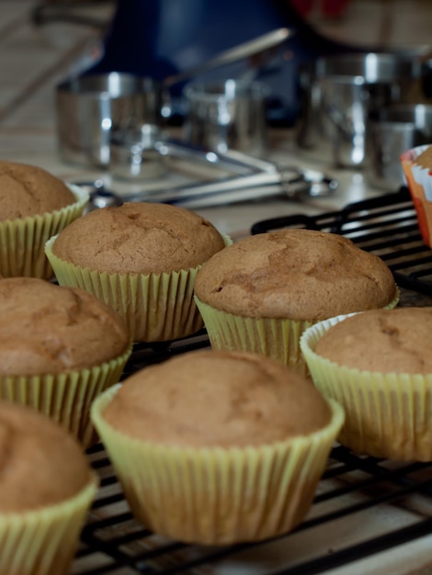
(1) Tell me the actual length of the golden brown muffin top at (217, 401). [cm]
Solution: 6.1
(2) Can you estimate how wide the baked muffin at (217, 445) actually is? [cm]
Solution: 6.5
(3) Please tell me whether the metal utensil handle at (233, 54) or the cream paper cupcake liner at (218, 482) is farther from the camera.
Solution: metal utensil handle
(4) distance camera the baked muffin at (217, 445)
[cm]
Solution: 45.3
